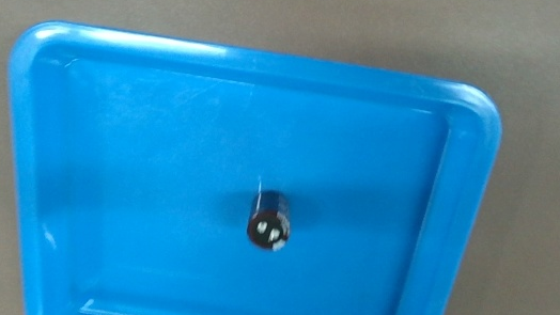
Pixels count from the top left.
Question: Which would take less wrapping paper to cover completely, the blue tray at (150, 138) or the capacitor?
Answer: the capacitor

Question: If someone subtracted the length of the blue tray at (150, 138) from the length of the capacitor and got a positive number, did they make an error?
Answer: yes

